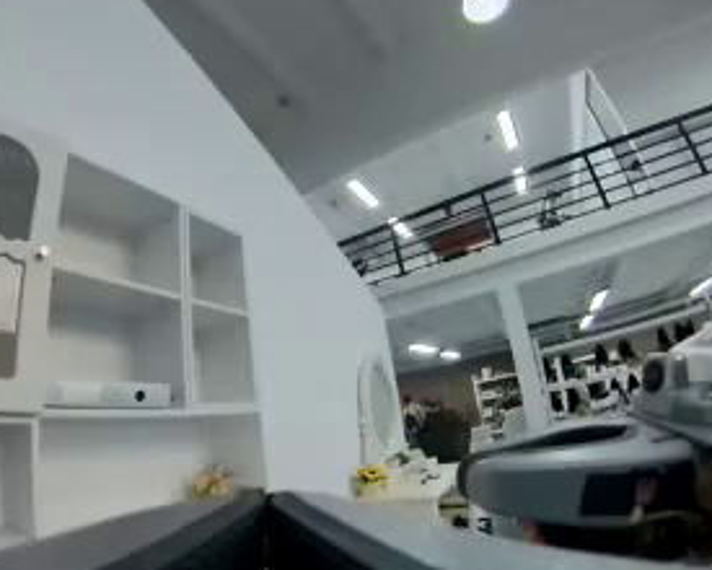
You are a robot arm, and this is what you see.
I need the actual distance from the surface at (578, 402) to the surface at (221, 120), not the on-screen one. -> 4.95 m
Checking: how far is the surface at (216, 345) from my camera right now? -> 1.27 m
Seen from the camera, which is farther off, the surface at (221, 120) or the surface at (68, 125)? -> the surface at (221, 120)
Please give distance of the surface at (425, 174) from the surface at (148, 262). -> 6.97 m
Which is nearest the camera out of the surface at (578, 402) and the surface at (425, 174)? -> the surface at (578, 402)
If I'm looking through this camera, how far away is the surface at (148, 262)? -> 1.11 m
So how far away from us is the surface at (306, 291) in this picture? -> 2.20 m
